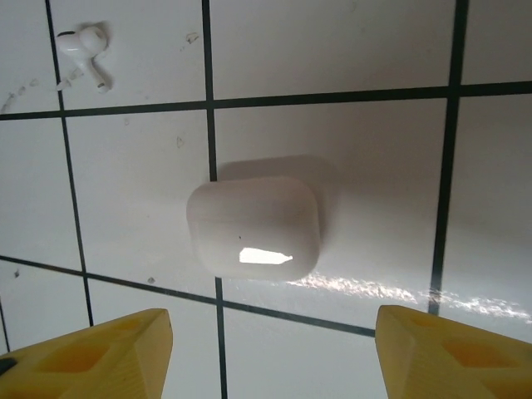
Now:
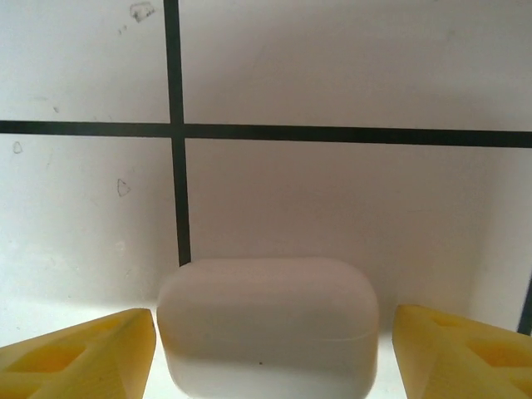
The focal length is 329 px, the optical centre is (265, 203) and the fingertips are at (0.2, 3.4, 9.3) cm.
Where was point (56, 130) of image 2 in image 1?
[146, 110]
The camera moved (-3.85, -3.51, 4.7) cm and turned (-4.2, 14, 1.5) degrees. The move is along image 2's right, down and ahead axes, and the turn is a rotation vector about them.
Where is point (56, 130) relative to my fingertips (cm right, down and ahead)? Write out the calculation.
In image 1: (146, 110)
Lens distortion: small
With the camera's turn undone = (146, 110) rotated by (4.2, -14, -1.5) degrees = (36, 73)
Parallax in y = 73 − 130 = -57 px
Pixels from centre = 73 − 203 = -130 px
Depth = (focal length × move down − pixels from centre × move ahead) / parallax = (329 × (-3.51) − (-130) × 4.7) / (-57) = (-1154.79 − (-611)) / (-57) = -543.79 / (-57) = 9.5 cm
Right of the camera = (x − centre x) × depth / focal length = (56 − 265) × 9.5 / 329 = -6.0 cm
Down from the camera = (y − centre y) × depth / focal length = (130 − 203) × 9.5 / 329 = -2.1 cm
Offset = (right, down, depth) − fingertips = (-6.0, -2.1, 9.5) − (0.2, 3.4, 9.3) = (-6.2, -5.5, 0.2) cm
Between the fingers? no
